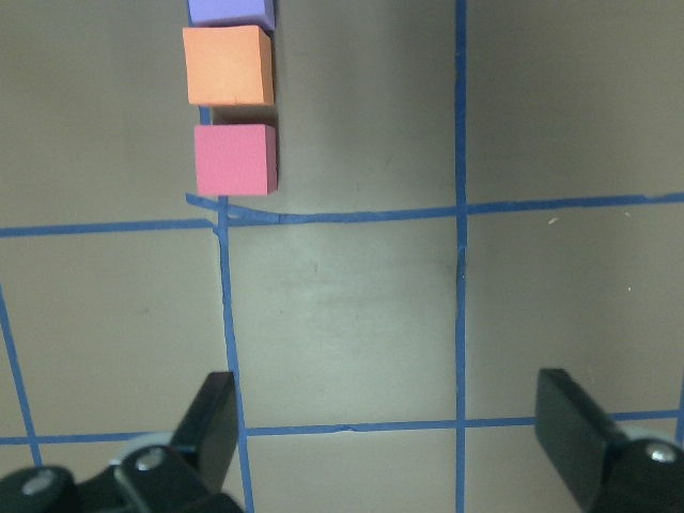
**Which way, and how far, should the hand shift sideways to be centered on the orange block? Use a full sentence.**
The lateral move that lines the hand up with the orange block is 11.5 cm left.

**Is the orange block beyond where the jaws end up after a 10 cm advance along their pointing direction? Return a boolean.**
True

